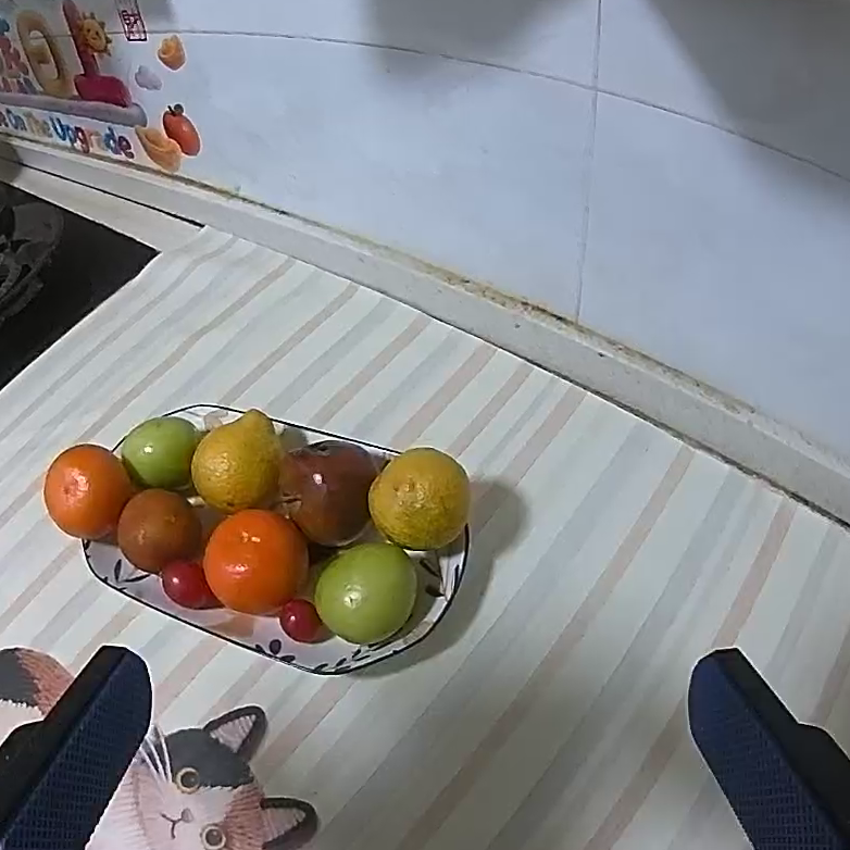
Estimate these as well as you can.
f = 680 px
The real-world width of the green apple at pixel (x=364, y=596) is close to 55 millimetres.
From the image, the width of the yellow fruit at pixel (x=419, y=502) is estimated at 55 millimetres.
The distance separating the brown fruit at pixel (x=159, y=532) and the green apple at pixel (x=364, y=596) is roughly 138 millimetres.
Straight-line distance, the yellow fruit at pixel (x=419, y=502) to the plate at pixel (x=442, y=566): 60 millimetres.
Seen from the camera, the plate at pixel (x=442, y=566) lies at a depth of 404 millimetres.
